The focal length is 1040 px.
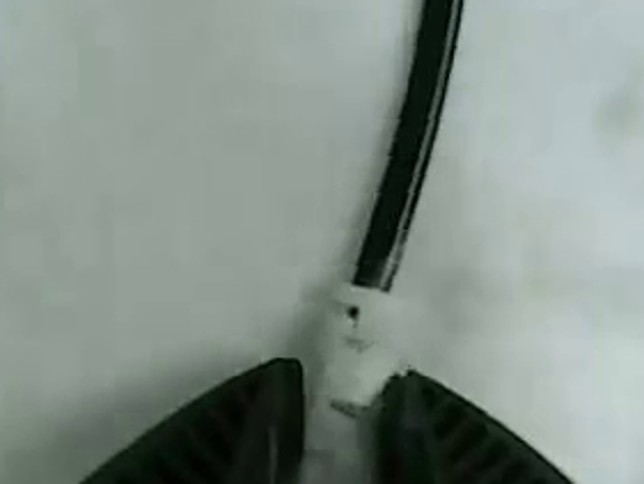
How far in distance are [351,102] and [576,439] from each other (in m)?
0.054

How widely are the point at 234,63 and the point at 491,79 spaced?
0.117 ft

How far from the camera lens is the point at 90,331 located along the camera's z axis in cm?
15.0

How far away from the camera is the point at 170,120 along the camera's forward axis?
14.8 cm

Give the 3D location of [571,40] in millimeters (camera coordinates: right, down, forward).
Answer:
(32, -26, 134)

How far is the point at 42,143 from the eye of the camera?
15.2 centimetres

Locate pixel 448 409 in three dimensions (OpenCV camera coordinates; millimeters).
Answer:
(15, 20, 122)

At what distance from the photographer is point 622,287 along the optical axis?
0.133 meters

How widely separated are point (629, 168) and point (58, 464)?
9.0 cm

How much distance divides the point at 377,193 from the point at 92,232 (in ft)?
0.136

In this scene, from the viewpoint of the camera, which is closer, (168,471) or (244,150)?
(168,471)

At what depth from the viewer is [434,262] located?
0.138 m

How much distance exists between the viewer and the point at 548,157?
0.135 metres

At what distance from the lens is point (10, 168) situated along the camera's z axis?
0.153 m

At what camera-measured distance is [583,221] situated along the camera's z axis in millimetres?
134

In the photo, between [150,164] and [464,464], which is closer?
[464,464]

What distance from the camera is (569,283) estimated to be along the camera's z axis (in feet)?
0.440

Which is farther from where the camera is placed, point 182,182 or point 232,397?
point 182,182

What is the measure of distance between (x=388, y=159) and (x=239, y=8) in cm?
3.0

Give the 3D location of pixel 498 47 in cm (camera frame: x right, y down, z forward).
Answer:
(2.3, -2.6, 13.7)

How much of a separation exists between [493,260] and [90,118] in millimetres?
61
